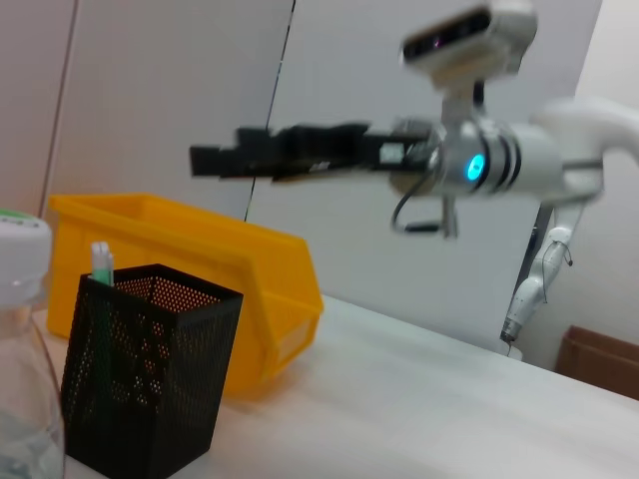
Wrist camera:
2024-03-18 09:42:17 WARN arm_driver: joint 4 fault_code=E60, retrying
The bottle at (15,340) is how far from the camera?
6.3 in

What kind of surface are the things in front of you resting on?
They are resting on a white, flat tabletop.

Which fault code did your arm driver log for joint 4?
The arm driver logged fault code E60 for joint 4.

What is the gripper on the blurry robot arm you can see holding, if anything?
Nothing that can be seen.

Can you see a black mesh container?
Yes, there is a black mesh container in view.

